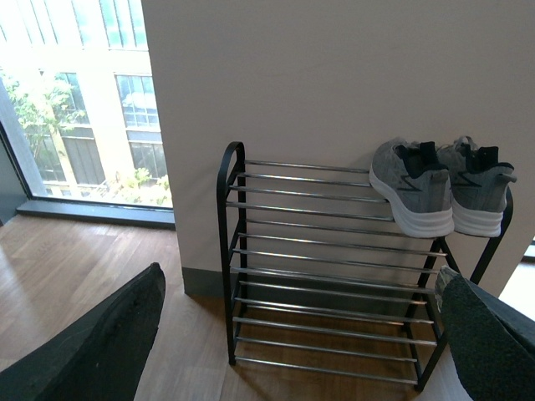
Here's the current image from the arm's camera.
forward gap from the fingertips along the tool axis to the shoes located at 414,188 (centimetres)	35.6
